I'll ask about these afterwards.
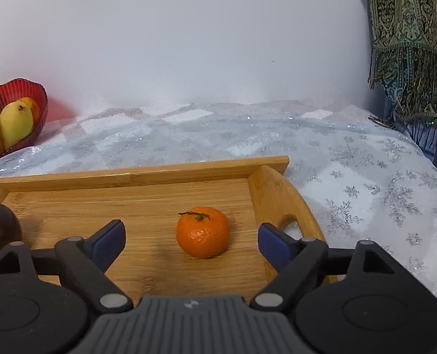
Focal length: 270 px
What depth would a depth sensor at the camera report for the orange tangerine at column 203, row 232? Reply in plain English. Depth: 0.184 m.
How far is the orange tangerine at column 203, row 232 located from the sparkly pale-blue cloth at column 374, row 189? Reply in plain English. Close to 0.197 m.
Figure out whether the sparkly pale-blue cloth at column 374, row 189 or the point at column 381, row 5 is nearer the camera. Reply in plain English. It's the sparkly pale-blue cloth at column 374, row 189.
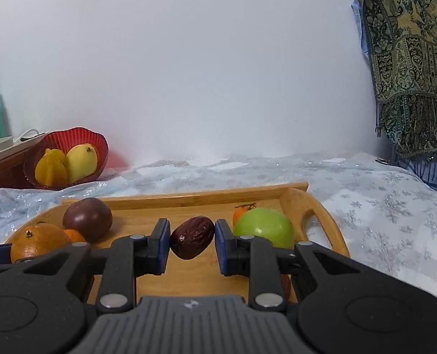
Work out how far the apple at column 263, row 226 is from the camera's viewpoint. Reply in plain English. The camera is 0.221 m from the apple at column 263, row 226.
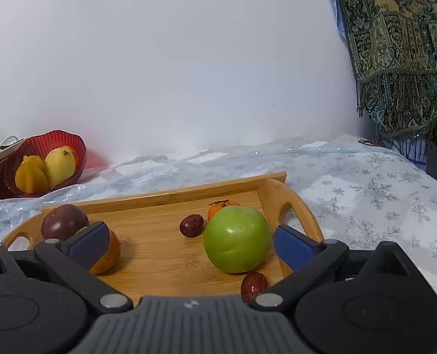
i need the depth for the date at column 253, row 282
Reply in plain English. 0.195 m from the camera.
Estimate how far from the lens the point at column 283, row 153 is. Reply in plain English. It's about 0.509 m away.
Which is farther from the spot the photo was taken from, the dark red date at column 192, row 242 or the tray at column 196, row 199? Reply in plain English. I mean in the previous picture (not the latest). That's the tray.
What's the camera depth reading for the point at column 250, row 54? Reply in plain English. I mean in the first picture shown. Maybe 0.510 m.
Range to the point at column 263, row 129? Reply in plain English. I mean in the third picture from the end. I'd say 0.389 m.
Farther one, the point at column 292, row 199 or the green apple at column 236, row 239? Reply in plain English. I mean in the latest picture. That's the point at column 292, row 199.
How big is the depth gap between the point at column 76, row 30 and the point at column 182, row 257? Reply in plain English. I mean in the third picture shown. About 0.283 m further away.
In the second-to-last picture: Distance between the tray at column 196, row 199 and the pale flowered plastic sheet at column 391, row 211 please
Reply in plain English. It comes to 0.280 m.
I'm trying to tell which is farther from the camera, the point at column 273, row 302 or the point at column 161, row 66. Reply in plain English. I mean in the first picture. The point at column 161, row 66, it's more distant.
